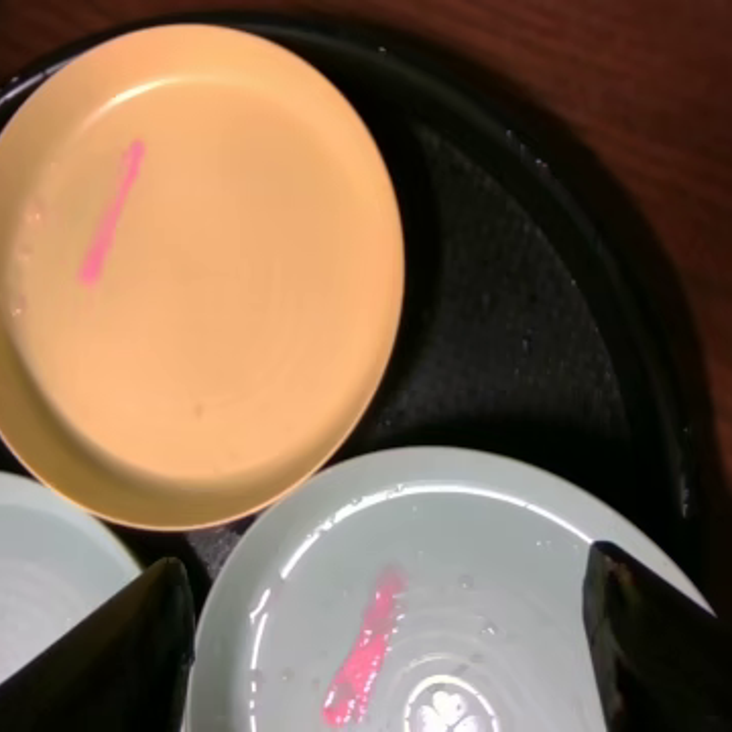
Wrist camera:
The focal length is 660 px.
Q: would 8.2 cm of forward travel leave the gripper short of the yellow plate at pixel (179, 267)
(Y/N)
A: Y
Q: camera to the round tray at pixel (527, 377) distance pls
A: 23 cm
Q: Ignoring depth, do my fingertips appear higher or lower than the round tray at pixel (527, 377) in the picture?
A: lower
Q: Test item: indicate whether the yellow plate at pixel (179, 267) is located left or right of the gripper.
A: left
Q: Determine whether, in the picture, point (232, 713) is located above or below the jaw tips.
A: below
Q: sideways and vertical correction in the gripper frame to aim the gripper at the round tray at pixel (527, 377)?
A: right 5 cm, down 3 cm
